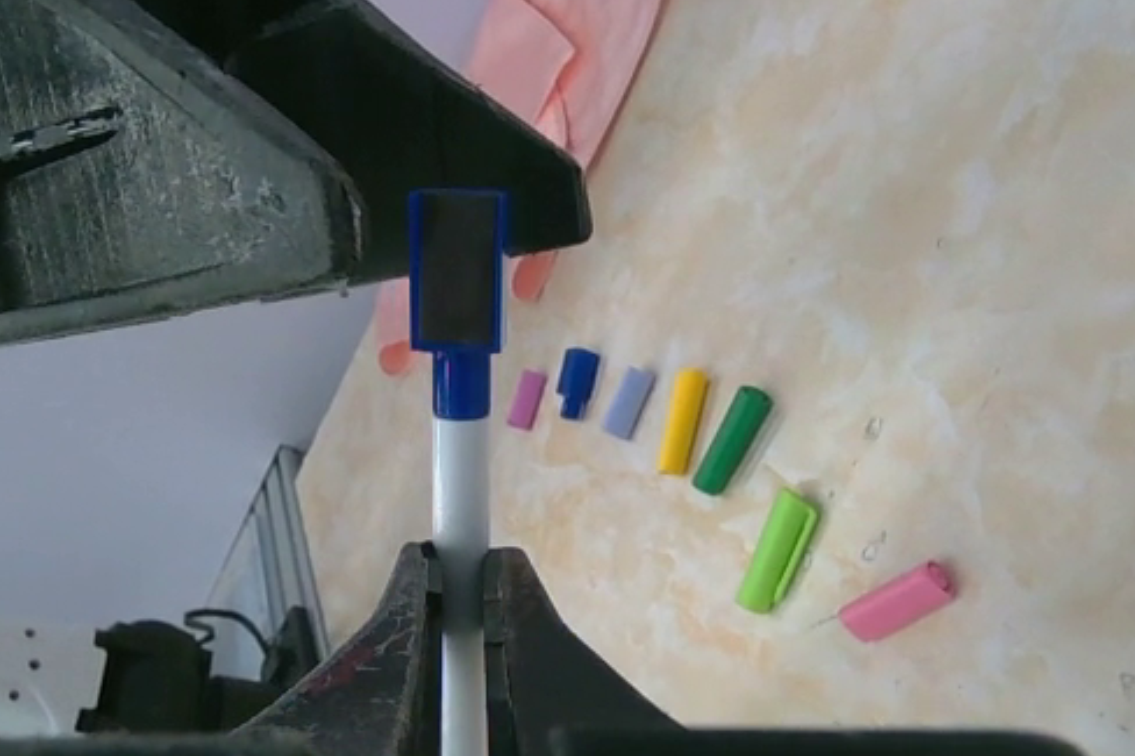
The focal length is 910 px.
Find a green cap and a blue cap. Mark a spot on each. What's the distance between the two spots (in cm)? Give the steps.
Green cap: at (747, 415), depth: about 32.7 cm
Blue cap: at (582, 364), depth: about 42.9 cm
Difference across the image: about 5.7 cm
Depth difference = 42.9 - 32.7 = 10.2 cm
Straight-line distance = sqrt(difference across the image^2 + depth difference^2) = sqrt(5.7^2 + 10.2^2) = 11.7 cm
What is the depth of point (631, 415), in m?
0.393
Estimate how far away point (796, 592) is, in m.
0.297
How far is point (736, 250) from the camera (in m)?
0.371
